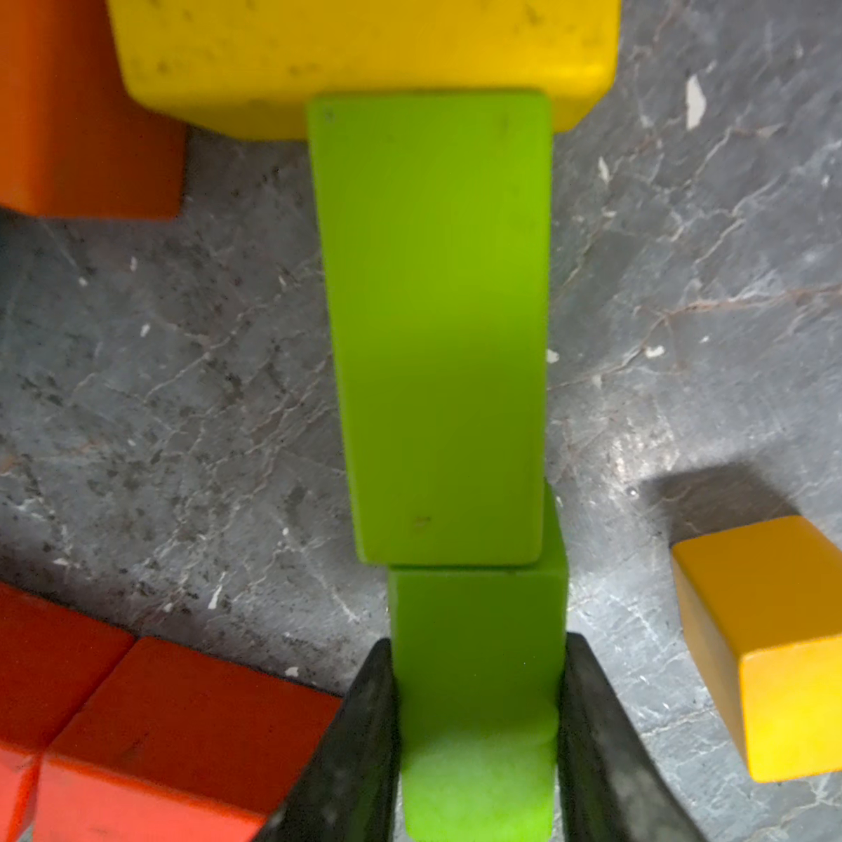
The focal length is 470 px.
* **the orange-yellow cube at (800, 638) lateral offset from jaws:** right 5.2 cm
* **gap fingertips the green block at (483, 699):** 1.4 cm
